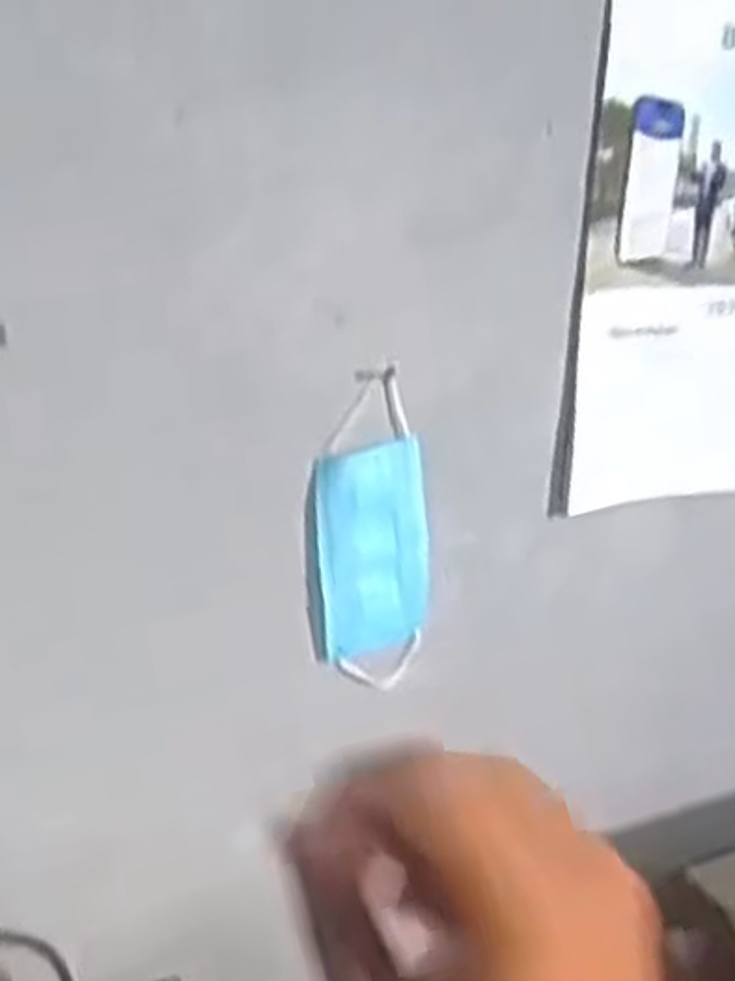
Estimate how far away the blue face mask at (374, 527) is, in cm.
96.9
